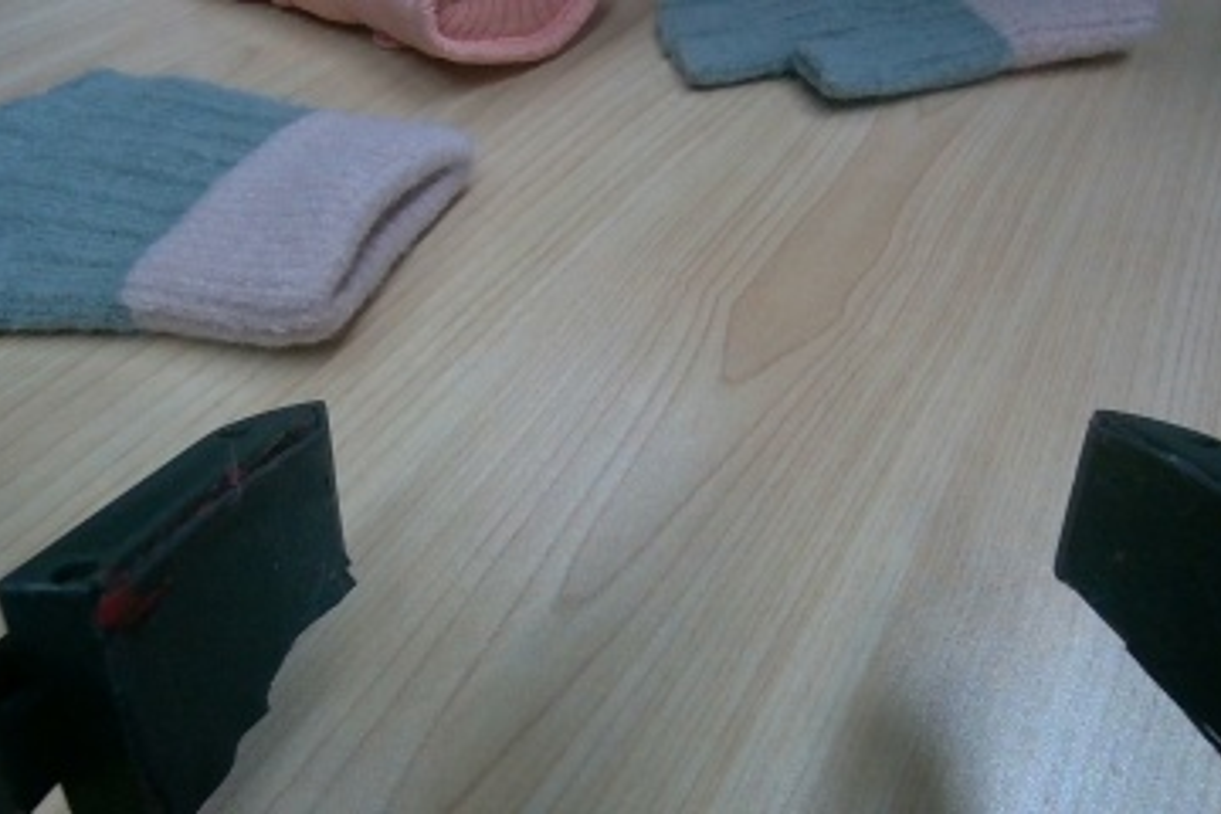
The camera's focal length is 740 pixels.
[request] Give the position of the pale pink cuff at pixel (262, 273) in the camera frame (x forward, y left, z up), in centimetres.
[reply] 16.1, 8.1, 3.0
